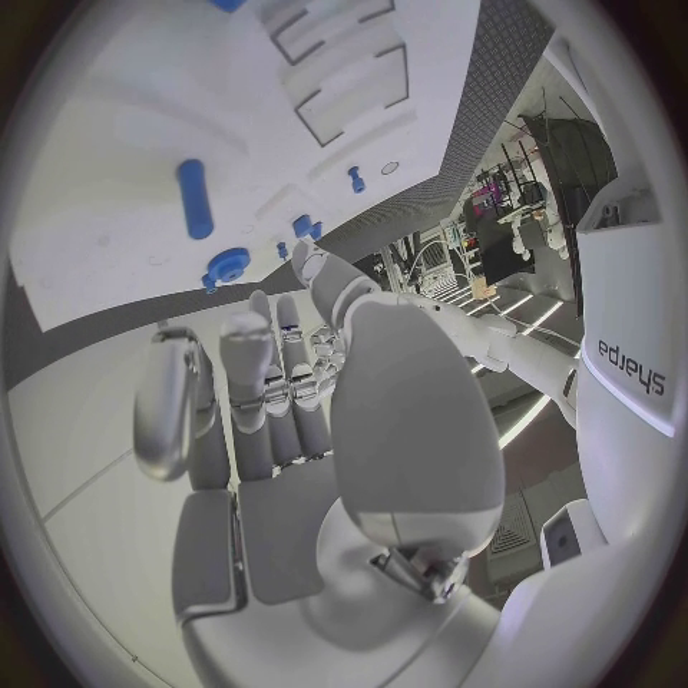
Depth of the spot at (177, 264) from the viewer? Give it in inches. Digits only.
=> 6.7
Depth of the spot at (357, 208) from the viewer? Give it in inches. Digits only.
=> 10.8
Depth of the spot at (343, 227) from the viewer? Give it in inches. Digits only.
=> 13.5
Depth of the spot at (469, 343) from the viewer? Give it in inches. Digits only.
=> 15.2
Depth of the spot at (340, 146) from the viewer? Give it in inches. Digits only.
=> 5.1
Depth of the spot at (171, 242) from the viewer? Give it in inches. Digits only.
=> 5.3
